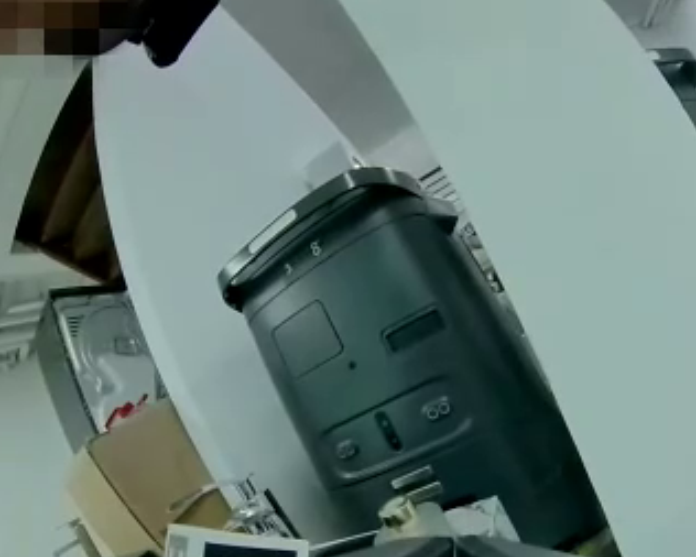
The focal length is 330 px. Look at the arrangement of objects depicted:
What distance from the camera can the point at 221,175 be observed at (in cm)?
141.2

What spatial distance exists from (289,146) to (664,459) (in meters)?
2.284

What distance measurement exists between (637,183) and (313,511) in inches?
39.50

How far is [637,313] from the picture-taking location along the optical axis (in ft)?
0.638

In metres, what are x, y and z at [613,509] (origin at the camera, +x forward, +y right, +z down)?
(0.182, 0.230, 0.200)

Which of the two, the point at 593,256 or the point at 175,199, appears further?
the point at 175,199

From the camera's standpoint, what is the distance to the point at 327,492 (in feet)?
2.366

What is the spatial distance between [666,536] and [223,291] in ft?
2.939

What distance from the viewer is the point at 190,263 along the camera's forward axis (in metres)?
1.041

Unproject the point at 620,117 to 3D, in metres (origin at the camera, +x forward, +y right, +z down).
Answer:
(0.211, 0.202, -0.148)

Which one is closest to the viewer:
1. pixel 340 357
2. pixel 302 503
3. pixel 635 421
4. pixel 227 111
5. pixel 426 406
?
pixel 635 421

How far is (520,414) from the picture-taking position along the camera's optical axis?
55.2cm

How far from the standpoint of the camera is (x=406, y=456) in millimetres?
610

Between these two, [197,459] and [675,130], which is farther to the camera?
[197,459]

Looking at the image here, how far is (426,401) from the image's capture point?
0.600 meters

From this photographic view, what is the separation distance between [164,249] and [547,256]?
1.024 meters

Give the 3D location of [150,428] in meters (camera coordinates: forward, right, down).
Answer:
(0.779, -0.518, 0.336)

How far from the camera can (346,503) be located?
68.2cm

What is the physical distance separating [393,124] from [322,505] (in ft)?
20.295

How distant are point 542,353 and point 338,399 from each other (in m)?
0.532

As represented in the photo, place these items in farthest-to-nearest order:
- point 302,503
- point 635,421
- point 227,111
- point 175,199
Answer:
point 227,111 → point 175,199 → point 302,503 → point 635,421

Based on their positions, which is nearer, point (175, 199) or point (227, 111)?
point (175, 199)

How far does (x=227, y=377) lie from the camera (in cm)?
90.7
